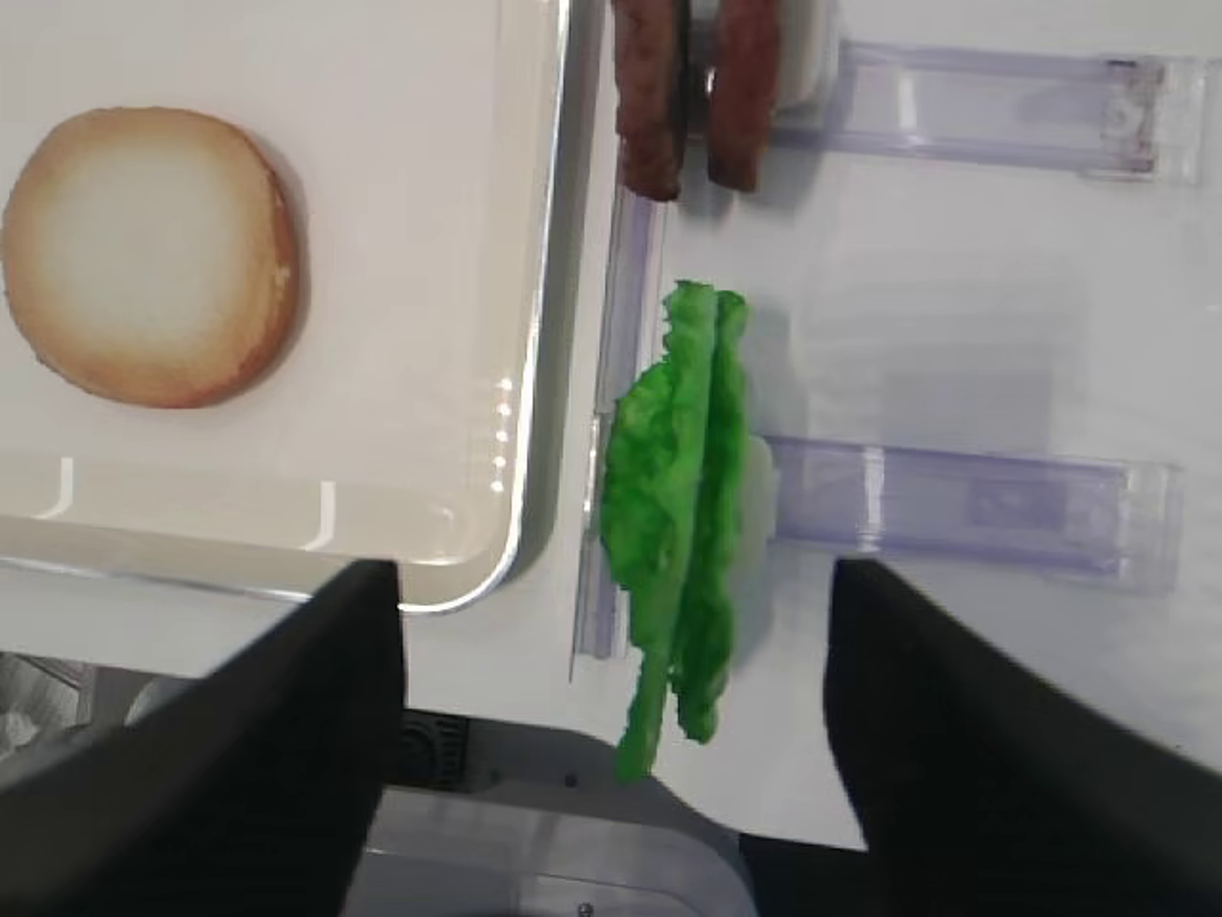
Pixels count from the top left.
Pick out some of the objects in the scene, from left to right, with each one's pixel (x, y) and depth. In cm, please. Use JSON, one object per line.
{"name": "toy burger bun", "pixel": [147, 256], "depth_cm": 29.6}
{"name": "white plastic tray", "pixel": [411, 142], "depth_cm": 30.9}
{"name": "brown toy sausage", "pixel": [652, 37], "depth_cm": 21.2}
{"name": "green toy lettuce", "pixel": [676, 453], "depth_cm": 18.3}
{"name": "brown toy sausage", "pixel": [747, 54], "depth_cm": 21.2}

